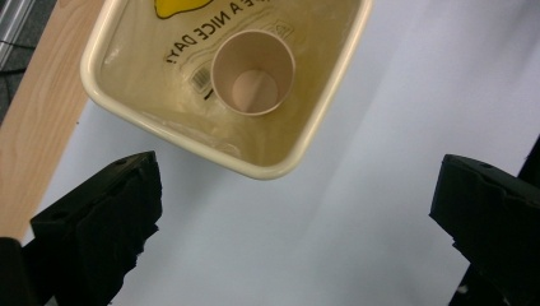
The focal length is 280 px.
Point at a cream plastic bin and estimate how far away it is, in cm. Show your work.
Location: (274, 167)
Edge pixels: (85, 89), (335, 89)
Apparent size = 335 − 85 = 250 px
Actual size ≈ 16.1 cm
Distance = focal length × actual size / apparent size = 280 × 16.1 / 250 = 18.0 cm
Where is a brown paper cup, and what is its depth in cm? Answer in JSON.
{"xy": [252, 72], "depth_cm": 31.7}
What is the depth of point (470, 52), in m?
0.321
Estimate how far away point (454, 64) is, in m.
0.322
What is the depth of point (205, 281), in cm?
33.3
